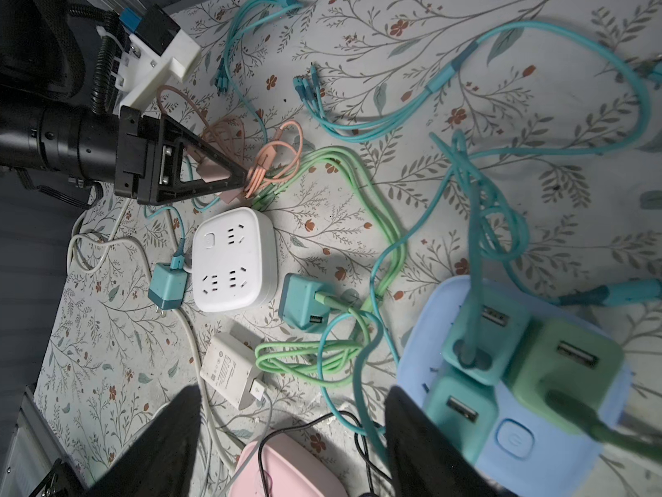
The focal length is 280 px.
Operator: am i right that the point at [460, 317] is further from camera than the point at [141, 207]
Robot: No
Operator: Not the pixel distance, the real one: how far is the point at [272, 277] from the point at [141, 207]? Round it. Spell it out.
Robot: Twenty-nine centimetres
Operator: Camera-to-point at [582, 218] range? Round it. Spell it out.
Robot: Twenty centimetres
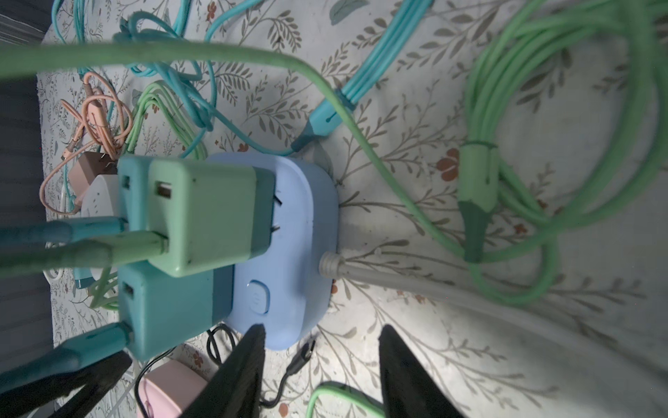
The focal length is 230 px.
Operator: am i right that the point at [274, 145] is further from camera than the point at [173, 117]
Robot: No
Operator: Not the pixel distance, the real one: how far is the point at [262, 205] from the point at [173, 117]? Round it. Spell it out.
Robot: Eighteen centimetres
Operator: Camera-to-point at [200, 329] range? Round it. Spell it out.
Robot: Twelve centimetres
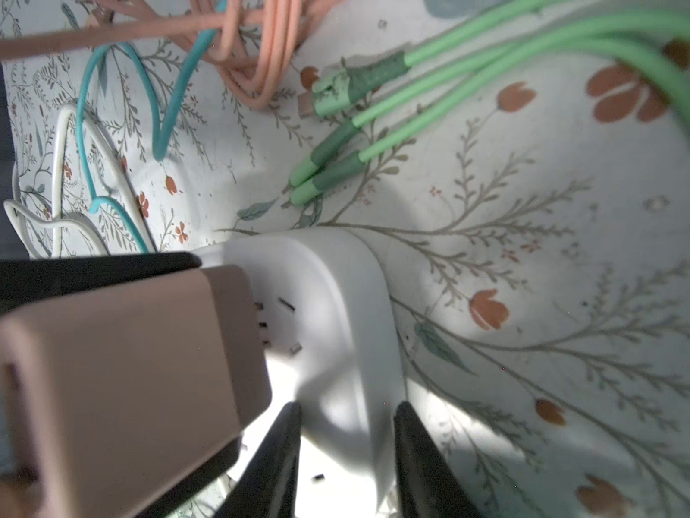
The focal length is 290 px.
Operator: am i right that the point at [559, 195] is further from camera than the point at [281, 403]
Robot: No
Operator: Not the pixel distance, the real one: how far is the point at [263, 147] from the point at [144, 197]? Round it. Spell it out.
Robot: Eleven centimetres
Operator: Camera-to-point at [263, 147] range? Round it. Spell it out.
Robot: Thirteen centimetres
